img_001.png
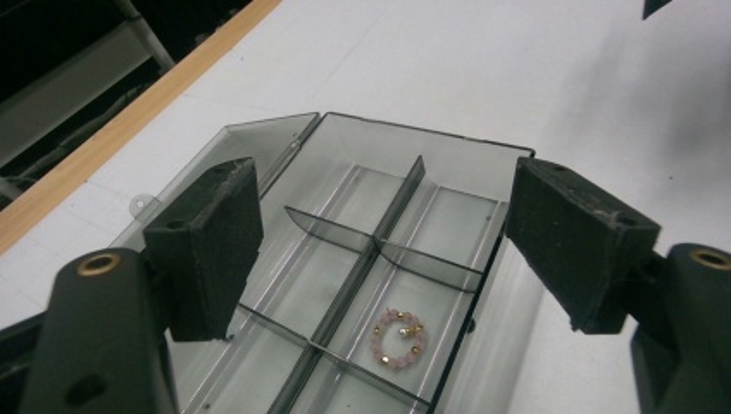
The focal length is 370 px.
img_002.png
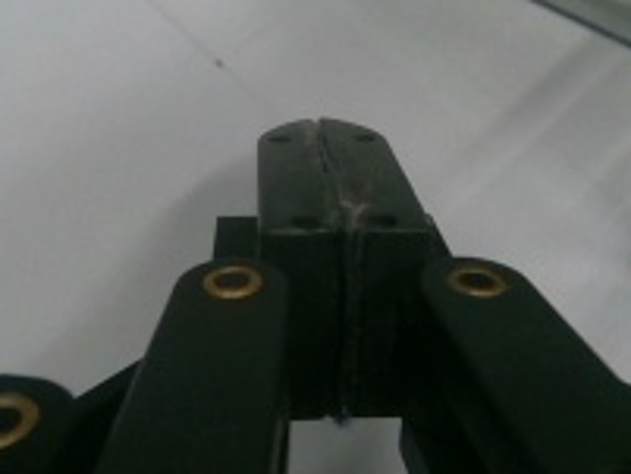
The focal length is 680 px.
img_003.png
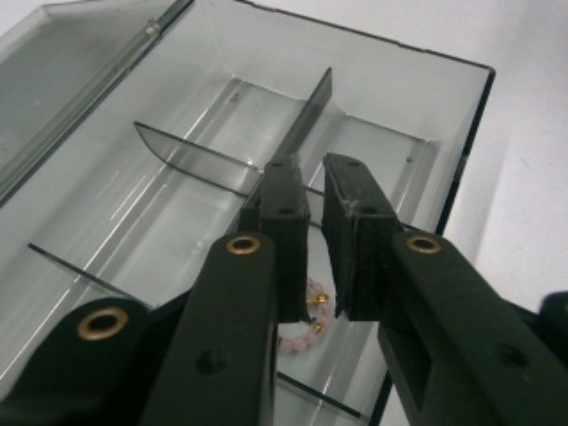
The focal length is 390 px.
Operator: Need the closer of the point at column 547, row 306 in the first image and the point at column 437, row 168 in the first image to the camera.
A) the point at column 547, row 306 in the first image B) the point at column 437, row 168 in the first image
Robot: A)
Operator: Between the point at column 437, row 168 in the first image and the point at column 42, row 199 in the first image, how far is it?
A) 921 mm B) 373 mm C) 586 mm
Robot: B)
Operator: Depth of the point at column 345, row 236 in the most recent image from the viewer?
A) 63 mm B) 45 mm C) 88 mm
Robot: C)
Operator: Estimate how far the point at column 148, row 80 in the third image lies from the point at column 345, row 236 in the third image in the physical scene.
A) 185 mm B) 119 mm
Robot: B)
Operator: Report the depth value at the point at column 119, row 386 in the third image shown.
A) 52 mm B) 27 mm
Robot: A)
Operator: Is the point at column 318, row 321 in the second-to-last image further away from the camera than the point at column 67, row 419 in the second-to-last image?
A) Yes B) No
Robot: A)
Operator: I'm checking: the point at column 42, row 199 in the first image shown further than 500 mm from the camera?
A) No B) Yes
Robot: A)
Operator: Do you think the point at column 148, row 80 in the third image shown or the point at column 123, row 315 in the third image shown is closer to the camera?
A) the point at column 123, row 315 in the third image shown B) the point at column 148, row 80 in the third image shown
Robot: A)
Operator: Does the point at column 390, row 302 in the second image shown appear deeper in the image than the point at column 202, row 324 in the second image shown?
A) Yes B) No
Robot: A)
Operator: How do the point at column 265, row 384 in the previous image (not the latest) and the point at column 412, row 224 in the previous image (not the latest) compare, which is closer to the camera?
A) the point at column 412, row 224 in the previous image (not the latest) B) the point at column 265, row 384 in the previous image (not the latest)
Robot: B)
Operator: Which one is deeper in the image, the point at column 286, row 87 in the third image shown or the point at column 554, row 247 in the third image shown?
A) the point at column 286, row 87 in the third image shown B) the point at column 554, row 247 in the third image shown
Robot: A)
